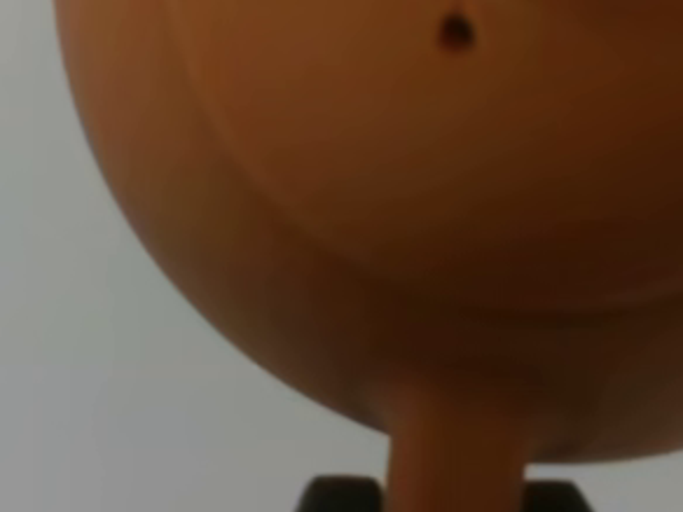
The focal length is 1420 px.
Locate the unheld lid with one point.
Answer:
[359,59]

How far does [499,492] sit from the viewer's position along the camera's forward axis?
100 millimetres

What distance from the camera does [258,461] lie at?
32.3 cm

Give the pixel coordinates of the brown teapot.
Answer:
(571, 153)

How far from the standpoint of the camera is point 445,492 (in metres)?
0.10

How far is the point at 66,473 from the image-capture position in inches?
13.05

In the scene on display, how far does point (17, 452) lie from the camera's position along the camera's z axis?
32.9 cm

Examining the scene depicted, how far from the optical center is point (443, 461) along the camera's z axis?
3.91 inches

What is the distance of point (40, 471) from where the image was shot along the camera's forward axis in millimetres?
331

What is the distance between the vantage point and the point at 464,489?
99 mm
